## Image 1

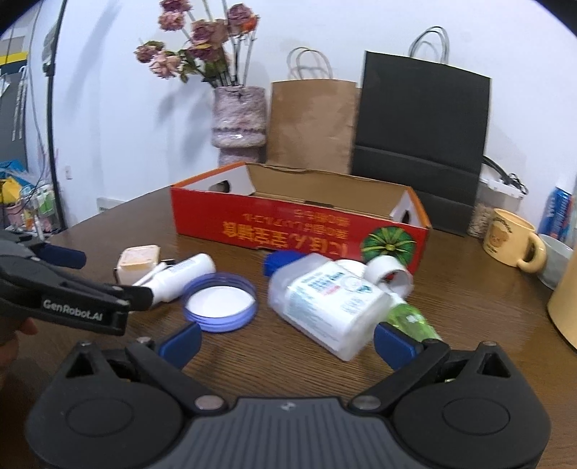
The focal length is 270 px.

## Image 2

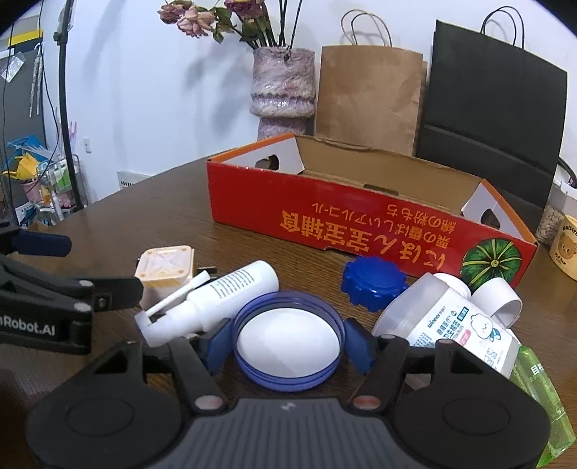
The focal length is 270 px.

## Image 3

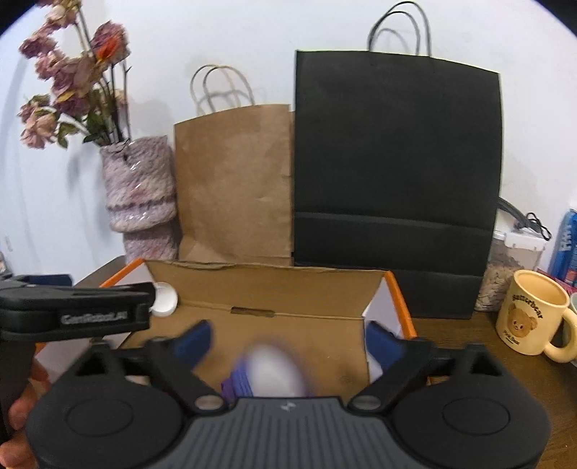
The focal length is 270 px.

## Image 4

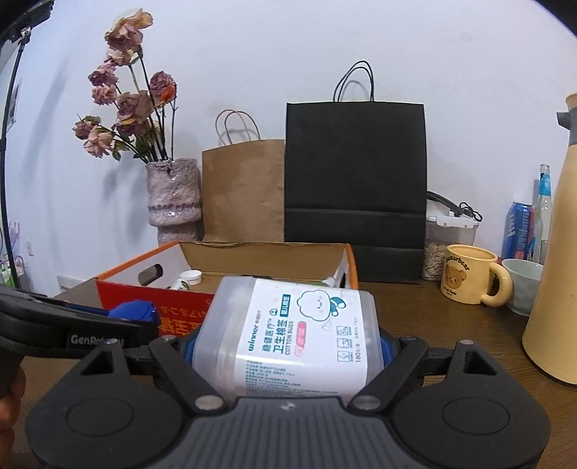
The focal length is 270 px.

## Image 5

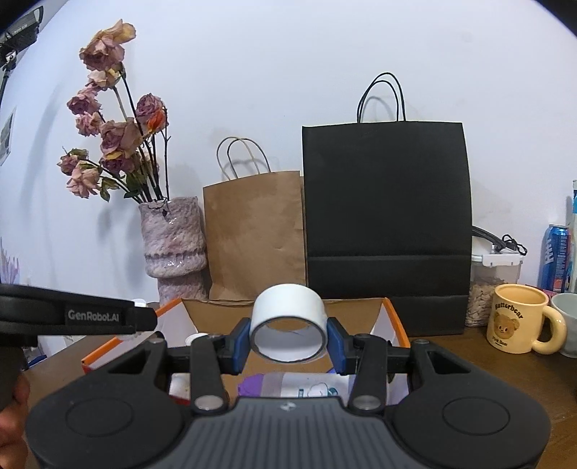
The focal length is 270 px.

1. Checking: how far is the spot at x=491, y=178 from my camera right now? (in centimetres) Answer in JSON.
{"estimate_cm": 39.8}
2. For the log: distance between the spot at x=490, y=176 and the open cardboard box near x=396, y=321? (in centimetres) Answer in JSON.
{"estimate_cm": 37.4}
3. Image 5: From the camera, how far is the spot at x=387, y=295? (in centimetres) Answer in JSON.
{"estimate_cm": 38.7}
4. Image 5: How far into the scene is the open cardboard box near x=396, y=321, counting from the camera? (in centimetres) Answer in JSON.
{"estimate_cm": 28.7}
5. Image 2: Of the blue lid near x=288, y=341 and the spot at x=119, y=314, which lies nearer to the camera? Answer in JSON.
{"estimate": "blue lid near x=288, y=341"}
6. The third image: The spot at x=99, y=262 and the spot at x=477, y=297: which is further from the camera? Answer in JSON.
{"estimate": "spot at x=99, y=262"}
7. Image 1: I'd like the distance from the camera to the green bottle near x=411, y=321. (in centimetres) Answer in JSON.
{"estimate_cm": 19.1}
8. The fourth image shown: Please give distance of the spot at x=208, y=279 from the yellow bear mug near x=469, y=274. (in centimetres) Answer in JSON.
{"estimate_cm": 46.0}
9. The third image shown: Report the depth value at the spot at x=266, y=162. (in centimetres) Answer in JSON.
{"estimate_cm": 35.2}
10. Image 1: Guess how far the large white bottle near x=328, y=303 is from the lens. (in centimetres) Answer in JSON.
{"estimate_cm": 18.9}
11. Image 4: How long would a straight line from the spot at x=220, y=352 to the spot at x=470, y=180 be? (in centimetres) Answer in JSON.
{"estimate_cm": 61.8}
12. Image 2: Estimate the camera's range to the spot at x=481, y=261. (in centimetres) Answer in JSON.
{"estimate_cm": 19.0}
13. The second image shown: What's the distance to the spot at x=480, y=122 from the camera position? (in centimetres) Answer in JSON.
{"estimate_cm": 30.5}
